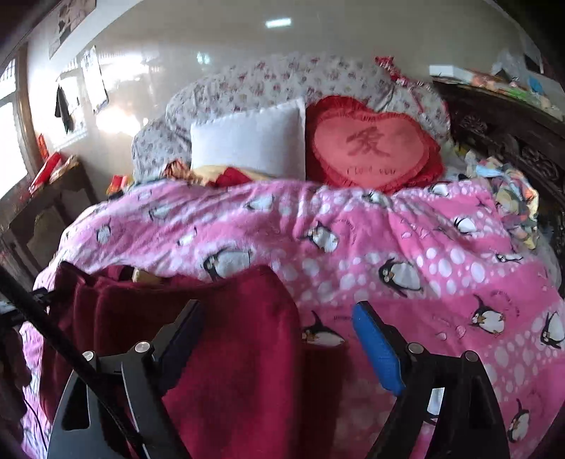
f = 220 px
Prompt: Point to the red heart cushion.
Response: (x=370, y=148)

Prompt: Measure the surface at (x=255, y=143) to the surface at (x=386, y=408), straight line.
Response: Approx. 24.5 in

Prompt: Locate a white pillow and estimate the distance from the camera (inches).
Response: (x=250, y=141), 22.3 in

